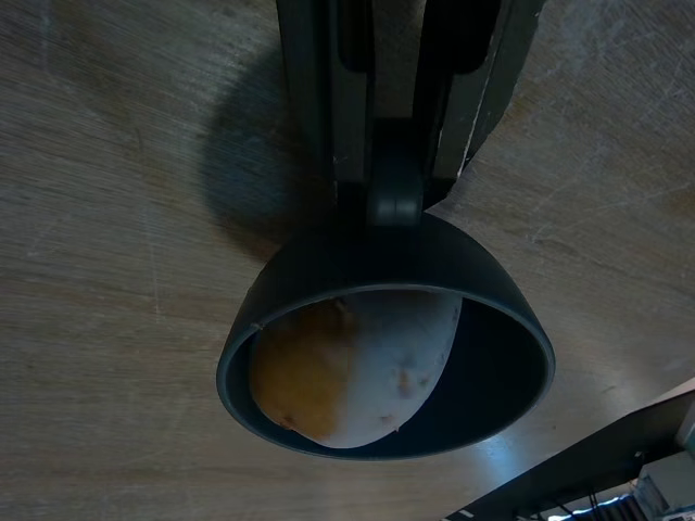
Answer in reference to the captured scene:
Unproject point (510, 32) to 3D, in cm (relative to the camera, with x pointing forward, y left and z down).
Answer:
(6.0, -2.3, -3.4)

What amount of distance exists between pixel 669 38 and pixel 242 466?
1.118 feet

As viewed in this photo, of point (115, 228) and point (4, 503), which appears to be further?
point (4, 503)

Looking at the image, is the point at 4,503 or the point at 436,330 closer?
the point at 436,330

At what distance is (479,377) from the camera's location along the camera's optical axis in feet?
0.477

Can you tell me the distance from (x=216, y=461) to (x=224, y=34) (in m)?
0.289

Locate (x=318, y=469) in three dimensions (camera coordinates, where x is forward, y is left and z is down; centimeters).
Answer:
(36.2, 2.6, 16.9)

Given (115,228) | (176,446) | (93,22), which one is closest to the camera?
(93,22)

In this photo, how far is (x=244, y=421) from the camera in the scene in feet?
0.405

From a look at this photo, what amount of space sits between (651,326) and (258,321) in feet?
0.919

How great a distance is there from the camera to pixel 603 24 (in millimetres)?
114

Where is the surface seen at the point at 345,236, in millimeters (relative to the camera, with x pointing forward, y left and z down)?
(95, 1, -8)

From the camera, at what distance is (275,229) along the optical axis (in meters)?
0.149

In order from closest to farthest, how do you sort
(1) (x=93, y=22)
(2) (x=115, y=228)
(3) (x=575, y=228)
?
(1) (x=93, y=22)
(2) (x=115, y=228)
(3) (x=575, y=228)

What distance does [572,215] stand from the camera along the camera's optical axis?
0.173 metres

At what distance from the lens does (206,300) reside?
0.554 feet

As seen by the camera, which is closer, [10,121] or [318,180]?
[10,121]

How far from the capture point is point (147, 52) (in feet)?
0.323

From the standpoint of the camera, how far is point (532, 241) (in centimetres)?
18.0

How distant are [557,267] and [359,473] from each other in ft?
0.936

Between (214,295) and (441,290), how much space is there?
0.111 metres

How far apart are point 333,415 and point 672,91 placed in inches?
5.73

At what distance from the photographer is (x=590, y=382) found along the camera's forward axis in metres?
0.332
